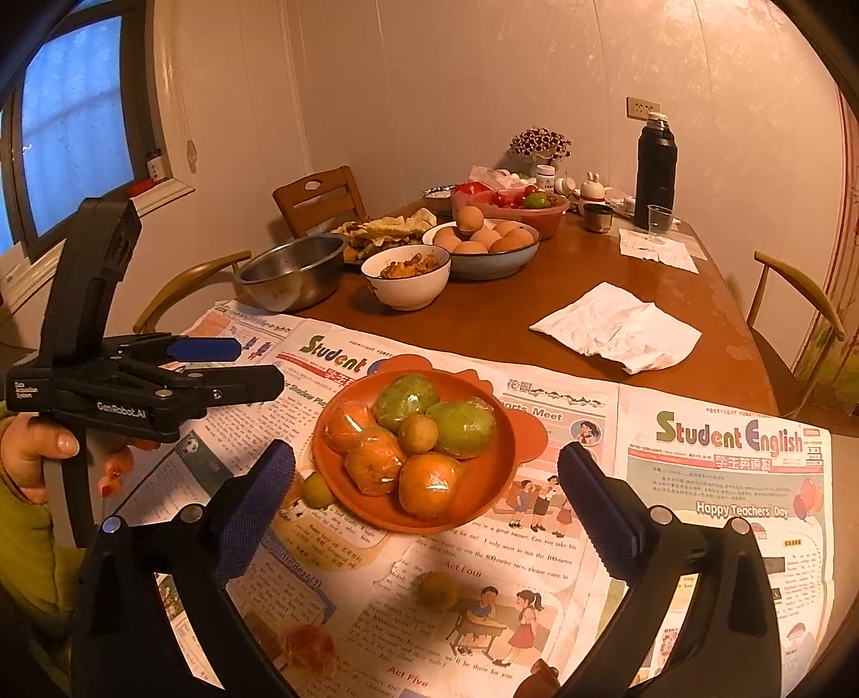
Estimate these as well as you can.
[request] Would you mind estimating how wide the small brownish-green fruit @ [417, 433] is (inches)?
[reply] Looks like 1.0 in.
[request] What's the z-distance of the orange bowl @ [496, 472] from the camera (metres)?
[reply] It's about 0.210 m away.
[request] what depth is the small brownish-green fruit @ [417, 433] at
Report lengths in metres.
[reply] It's about 0.197 m away.
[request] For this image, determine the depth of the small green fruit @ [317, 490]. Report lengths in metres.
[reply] That's 0.201 m.
